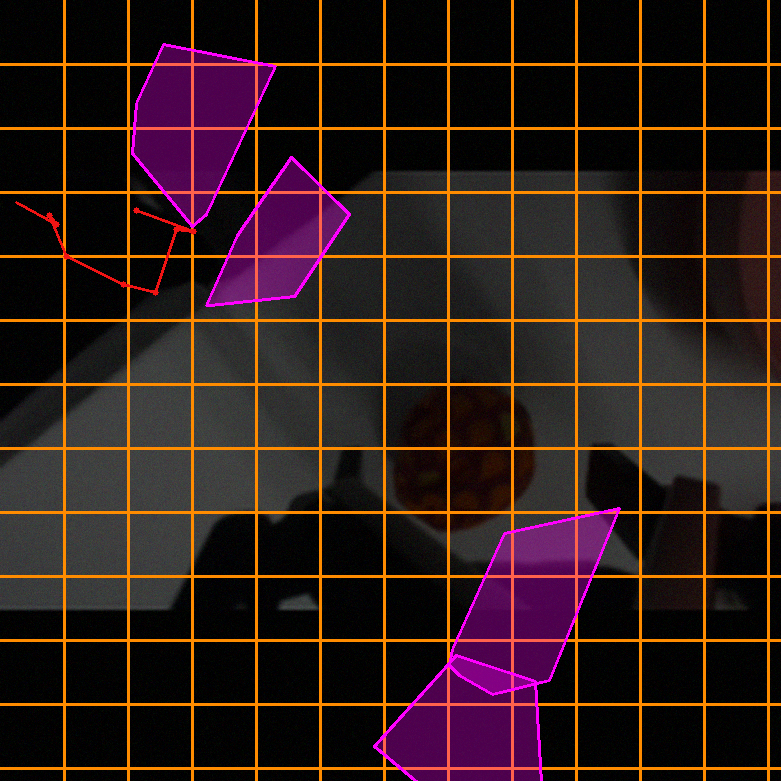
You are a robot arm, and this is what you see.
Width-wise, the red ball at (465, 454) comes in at 5.6 centimeters.
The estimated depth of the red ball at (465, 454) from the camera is 17.4 centimeters.
